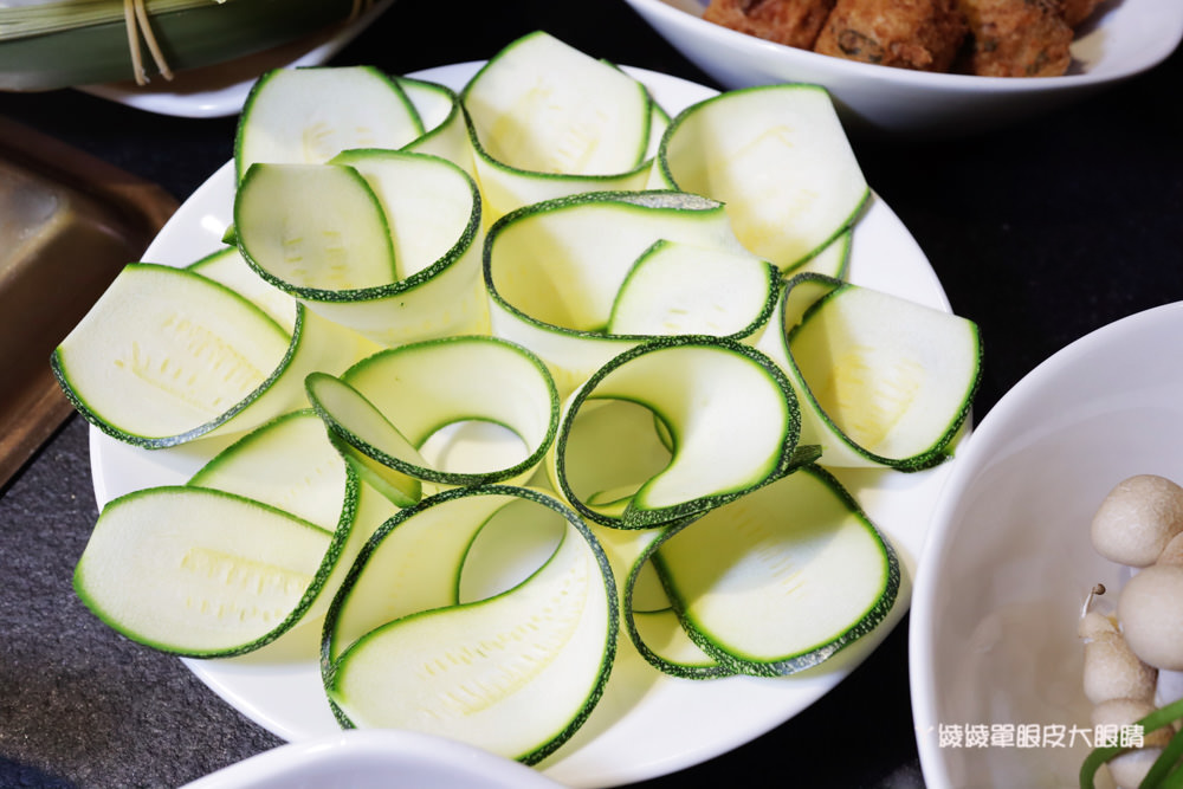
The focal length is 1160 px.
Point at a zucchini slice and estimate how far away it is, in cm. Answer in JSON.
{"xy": [478, 641], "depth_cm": 26.7}
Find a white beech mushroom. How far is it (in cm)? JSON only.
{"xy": [1112, 664], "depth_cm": 23.6}
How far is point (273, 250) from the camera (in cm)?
29.0
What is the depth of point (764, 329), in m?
0.277
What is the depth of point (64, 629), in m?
0.326
